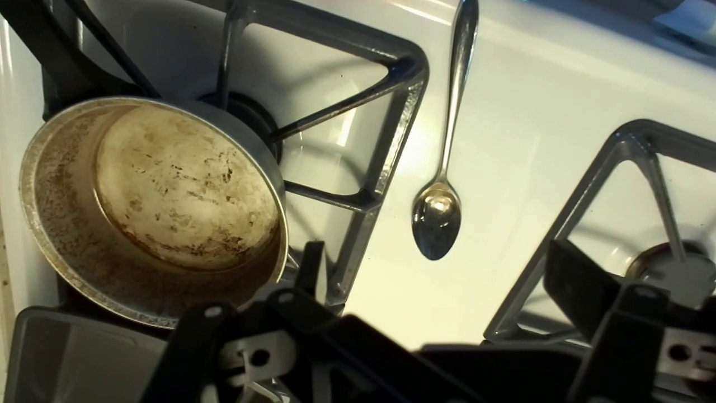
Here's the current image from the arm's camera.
Prompt: Under 20 centimetres from the camera, the stovetop located at column 503, row 196?
Response: no

Prompt: Estimate the depth separation of the spoon located at column 437, row 221 relative to the saucepan located at column 184, row 179. No need to be exact. Write numbers in words.
Response: five centimetres

Prompt: How far away from the viewer does the burner grate located at column 389, row 151 sit? No need to be exact. Write numbers in words.
Response: thirty-two centimetres

Prompt: distance from camera to the spot at column 579, row 167? No need to be exact. Write numbers in words.
Response: thirty-one centimetres

Prompt: What's the z-distance of the spot at column 517, row 354 from the camera? No need to be exact. Write numbers in words.
Response: nine centimetres

Prompt: What is the depth value of the spot at column 305, row 77? No need to be exact. Write numbers in words.
Response: thirty-two centimetres

Prompt: distance from camera to the spot at column 40, row 347? No need to be exact. Write numbers in words.
Response: thirty-five centimetres

Prompt: Could you estimate how far the spot at column 502, row 176 is from the camera? No need to be exact. Write numbers in words.
Response: thirty-three centimetres

